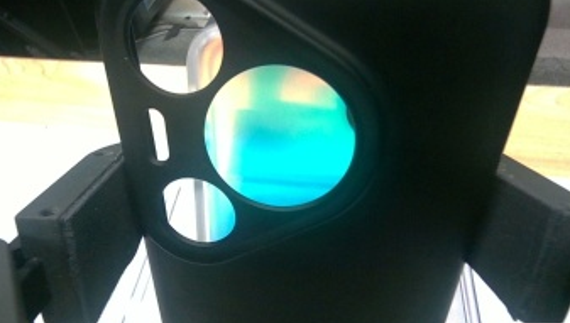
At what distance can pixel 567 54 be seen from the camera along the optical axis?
141.5cm

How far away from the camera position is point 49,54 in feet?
4.206

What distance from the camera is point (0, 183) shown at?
0.769 feet

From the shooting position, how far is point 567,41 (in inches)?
57.40

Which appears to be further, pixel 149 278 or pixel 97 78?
pixel 97 78

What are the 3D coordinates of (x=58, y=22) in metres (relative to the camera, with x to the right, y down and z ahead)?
(-0.780, -0.478, 1.221)

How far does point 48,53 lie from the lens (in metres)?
1.276

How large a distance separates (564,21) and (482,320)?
181.6 cm

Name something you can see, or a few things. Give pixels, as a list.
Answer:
- case (378,93)

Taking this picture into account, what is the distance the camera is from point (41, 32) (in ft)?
4.022

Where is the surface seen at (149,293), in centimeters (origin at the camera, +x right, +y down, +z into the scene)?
(-7.0, 6.8, 18.3)

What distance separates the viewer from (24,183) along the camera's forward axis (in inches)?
9.18

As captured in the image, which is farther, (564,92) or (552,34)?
(552,34)

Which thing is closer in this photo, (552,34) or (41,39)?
(41,39)

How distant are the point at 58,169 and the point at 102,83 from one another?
11.8 centimetres

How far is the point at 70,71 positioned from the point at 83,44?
114.7cm

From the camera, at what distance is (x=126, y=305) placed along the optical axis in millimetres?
180

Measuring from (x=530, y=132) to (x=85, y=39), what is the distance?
1425 millimetres
